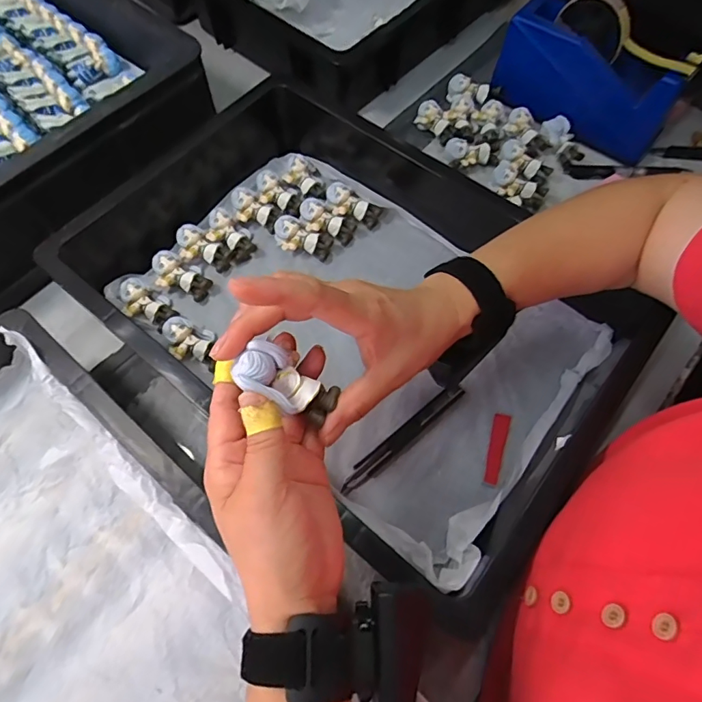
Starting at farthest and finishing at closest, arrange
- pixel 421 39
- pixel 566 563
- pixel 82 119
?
pixel 421 39
pixel 82 119
pixel 566 563

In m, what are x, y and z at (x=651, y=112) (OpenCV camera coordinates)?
(0.301, -0.239, 0.474)

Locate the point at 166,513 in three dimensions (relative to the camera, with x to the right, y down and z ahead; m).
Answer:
(-0.131, 0.115, 0.335)

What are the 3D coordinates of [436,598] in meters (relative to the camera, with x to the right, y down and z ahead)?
(0.053, 0.152, 0.292)

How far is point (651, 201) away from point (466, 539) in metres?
0.26

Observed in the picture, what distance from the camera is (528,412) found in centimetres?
42.2

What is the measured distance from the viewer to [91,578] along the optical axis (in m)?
0.35

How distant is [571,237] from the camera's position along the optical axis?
12.45 inches

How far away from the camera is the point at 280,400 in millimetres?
258

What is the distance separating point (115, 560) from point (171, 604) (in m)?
0.06

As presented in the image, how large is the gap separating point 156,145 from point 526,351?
17.43 inches

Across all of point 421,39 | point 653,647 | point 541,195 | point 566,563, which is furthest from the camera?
point 421,39

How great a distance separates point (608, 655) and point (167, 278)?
44.4 centimetres

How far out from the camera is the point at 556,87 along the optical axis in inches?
20.16

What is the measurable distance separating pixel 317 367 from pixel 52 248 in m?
0.28

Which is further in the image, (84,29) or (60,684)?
(84,29)

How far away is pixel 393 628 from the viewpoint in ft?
0.91

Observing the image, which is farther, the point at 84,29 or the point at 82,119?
the point at 84,29

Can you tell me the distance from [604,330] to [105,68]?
59.3 cm

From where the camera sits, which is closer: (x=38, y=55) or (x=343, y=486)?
(x=343, y=486)

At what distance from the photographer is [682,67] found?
1.444 ft

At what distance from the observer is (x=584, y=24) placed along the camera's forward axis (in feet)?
1.53

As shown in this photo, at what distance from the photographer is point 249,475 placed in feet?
0.77
